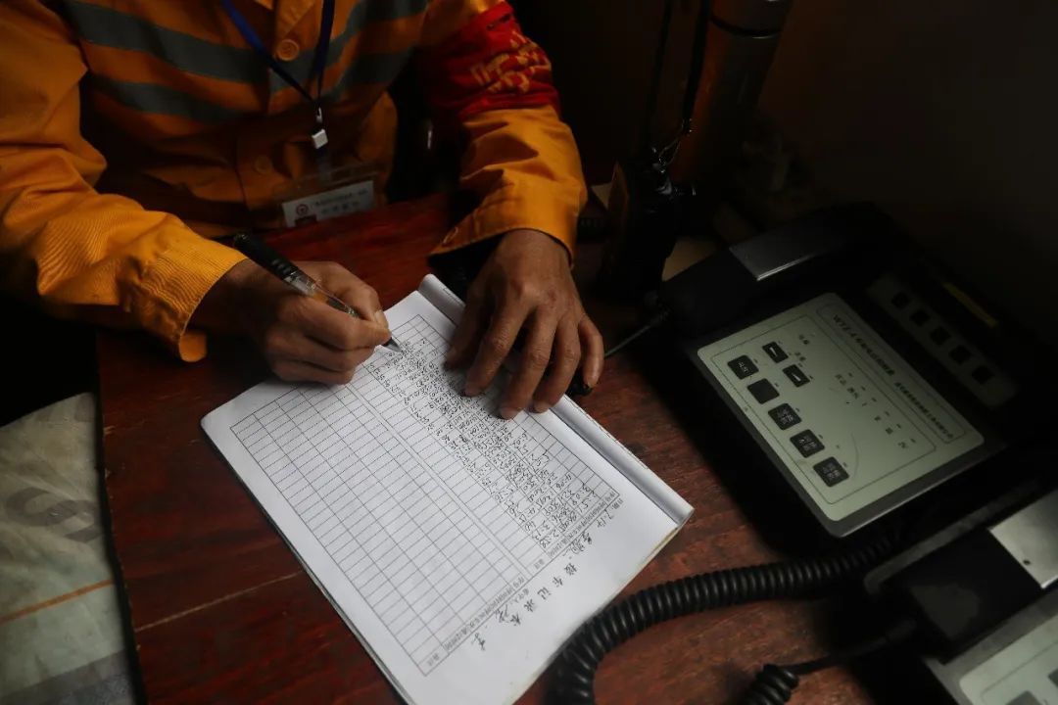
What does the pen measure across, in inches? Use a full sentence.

Width-wise, the pen comes in at 0.4 in.

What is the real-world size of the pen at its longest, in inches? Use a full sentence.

End to end, the pen spans about 4.9 in.

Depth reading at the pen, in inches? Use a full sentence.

The camera sees the pen at a depth of 19.7 in.

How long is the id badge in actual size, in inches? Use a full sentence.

The estimated length of the id badge is 3.3 in.

